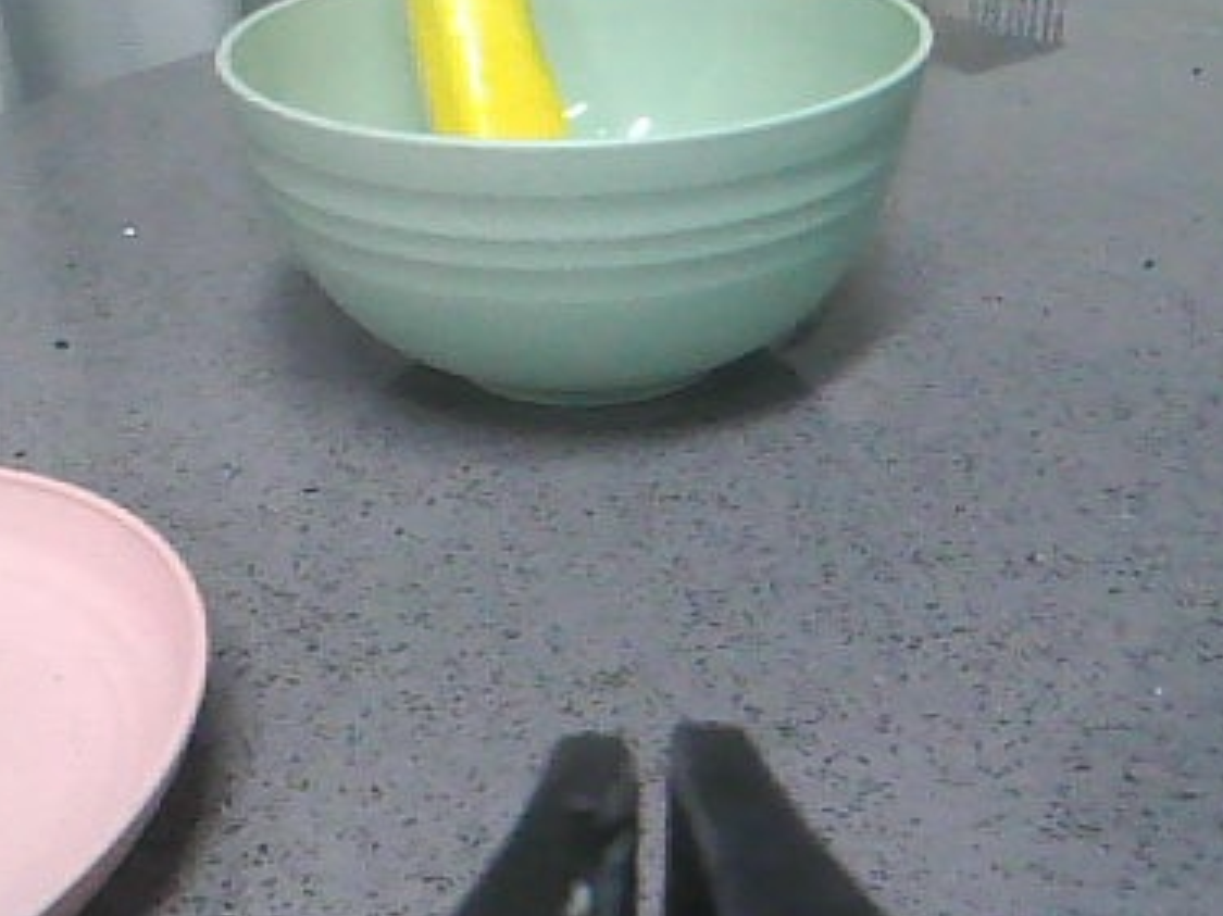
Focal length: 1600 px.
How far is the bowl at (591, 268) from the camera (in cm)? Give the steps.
Real size ≈ 15.9 cm
Opposite edges: (259, 177), (888, 177)
Size in pixels = 888 − 259 = 629 px
Distance = focal length × real size / size in pixels = 1600 × 15.9 / 629 = 40.4 cm
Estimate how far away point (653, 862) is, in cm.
10.2
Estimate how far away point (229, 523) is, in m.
0.414
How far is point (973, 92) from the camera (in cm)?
73.0
